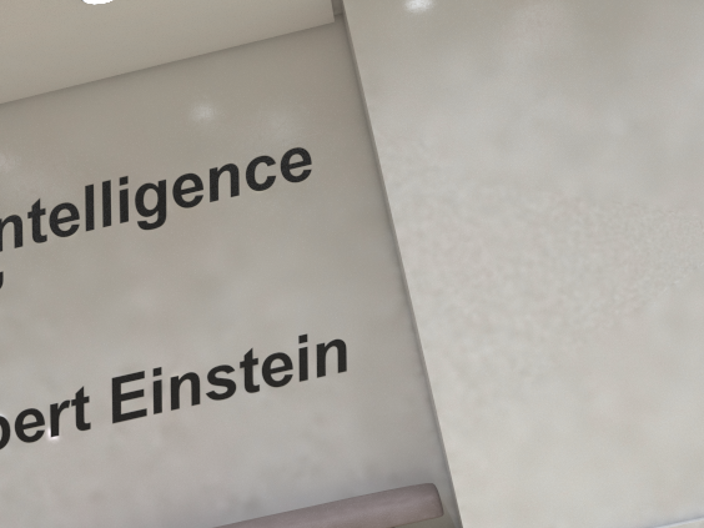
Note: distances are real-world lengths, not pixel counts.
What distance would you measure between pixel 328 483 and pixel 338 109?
241 centimetres

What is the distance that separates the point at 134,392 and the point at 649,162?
137 inches

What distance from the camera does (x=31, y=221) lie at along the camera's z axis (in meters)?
7.20

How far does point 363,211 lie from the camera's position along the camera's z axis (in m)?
7.14

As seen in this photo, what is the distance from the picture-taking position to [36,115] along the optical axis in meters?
7.22

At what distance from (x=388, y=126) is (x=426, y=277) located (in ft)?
2.88

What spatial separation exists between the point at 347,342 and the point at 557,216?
1.65 meters

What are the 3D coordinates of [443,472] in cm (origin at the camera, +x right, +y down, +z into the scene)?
(59, 134, 707)

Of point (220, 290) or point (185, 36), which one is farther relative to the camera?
point (220, 290)

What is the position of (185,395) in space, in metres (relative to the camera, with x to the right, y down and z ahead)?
(-1.08, 0.85, 7.13)

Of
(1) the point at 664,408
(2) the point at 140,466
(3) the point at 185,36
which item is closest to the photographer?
(1) the point at 664,408

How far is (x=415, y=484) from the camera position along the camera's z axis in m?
6.87

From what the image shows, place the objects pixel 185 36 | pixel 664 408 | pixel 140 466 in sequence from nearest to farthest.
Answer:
pixel 664 408, pixel 185 36, pixel 140 466

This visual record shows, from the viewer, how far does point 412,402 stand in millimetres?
7086

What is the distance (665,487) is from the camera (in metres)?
6.18

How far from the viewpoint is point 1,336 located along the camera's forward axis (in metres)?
7.18

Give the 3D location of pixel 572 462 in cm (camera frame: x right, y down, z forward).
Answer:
(123, 111, 620)

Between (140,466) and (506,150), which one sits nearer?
(506,150)

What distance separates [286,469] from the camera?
709 cm

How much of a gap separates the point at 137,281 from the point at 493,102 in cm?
256

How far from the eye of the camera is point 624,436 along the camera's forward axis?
6.20 meters

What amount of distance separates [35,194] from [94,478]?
1.90 m

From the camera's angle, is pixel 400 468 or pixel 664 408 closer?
pixel 664 408
